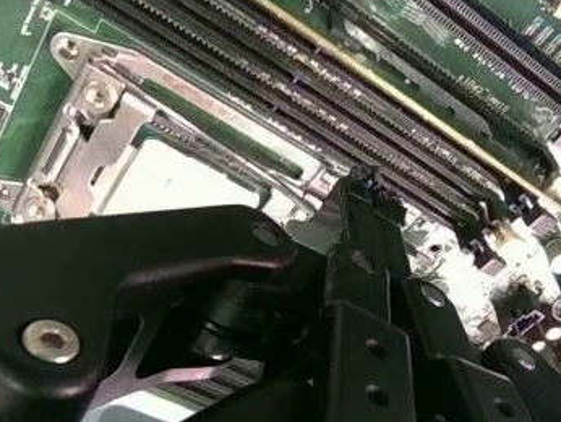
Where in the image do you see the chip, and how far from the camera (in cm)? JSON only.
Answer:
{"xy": [185, 177], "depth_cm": 19.0}

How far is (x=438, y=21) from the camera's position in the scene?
0.525ft

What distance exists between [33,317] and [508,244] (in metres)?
0.147

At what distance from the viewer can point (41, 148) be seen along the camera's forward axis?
0.632 ft

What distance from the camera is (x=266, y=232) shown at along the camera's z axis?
0.374 feet

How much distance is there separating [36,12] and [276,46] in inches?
2.47

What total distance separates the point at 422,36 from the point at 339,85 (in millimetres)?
25

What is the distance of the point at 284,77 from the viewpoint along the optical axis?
0.571ft

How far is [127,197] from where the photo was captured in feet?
0.641

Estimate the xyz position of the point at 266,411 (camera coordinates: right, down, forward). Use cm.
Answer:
(-0.2, 2.6, 8.1)

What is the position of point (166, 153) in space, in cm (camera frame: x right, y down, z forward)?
(-3.2, -1.6, 18.6)

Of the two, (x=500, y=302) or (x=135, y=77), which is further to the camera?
(x=500, y=302)

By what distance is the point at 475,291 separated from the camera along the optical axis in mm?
222

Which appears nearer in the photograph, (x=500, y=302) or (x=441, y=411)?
(x=441, y=411)

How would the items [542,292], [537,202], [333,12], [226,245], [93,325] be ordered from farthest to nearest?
[542,292] > [537,202] > [333,12] > [226,245] > [93,325]

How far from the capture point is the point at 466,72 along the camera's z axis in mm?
176

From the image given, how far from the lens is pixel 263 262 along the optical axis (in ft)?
0.348

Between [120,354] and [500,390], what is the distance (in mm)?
57
